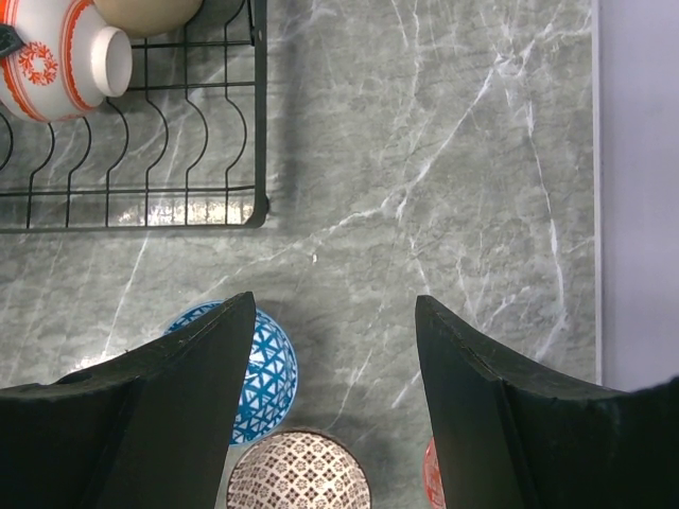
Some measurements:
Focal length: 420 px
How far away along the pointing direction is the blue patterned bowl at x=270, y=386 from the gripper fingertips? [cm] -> 6.4 centimeters.
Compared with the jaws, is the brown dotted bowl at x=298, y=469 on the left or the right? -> Left.
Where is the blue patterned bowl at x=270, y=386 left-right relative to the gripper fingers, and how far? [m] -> Left: 0.064 meters.
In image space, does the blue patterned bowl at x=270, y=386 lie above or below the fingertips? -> Below.
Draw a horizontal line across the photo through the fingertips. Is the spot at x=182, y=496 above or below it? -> Below.
